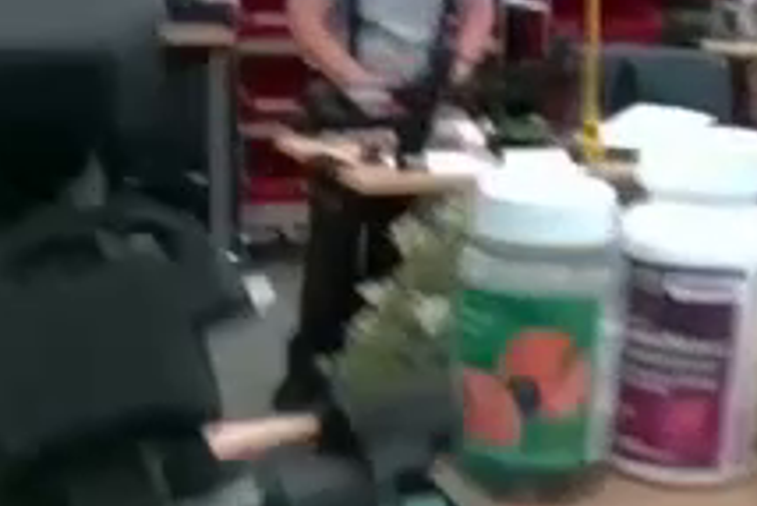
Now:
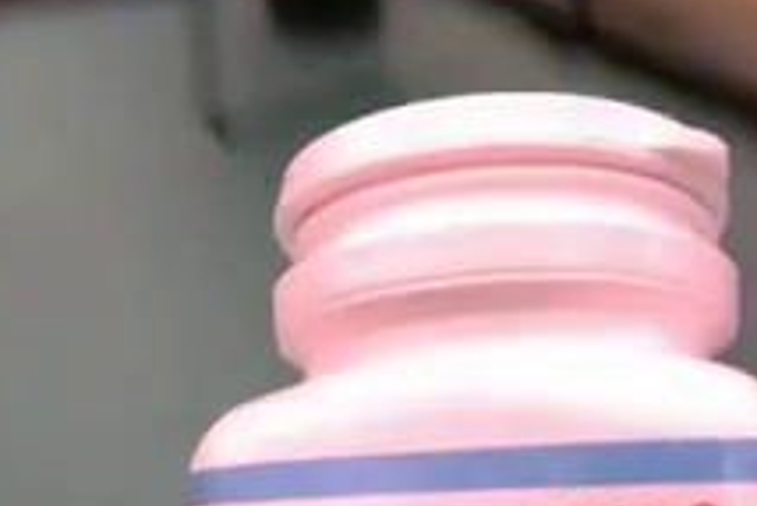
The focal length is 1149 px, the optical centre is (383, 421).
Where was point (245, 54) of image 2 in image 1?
out of view
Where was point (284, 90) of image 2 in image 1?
out of view
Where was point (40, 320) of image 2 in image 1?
out of view
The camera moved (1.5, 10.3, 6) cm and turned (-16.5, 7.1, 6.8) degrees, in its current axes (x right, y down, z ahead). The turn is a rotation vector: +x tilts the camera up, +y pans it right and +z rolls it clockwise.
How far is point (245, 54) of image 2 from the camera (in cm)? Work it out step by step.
Same point in image 1: out of view, so can't triangulate
Depth by eye ≈ 57.9 cm
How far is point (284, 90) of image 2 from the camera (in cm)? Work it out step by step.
Same point in image 1: out of view, so can't triangulate
Depth by eye ≈ 54.4 cm
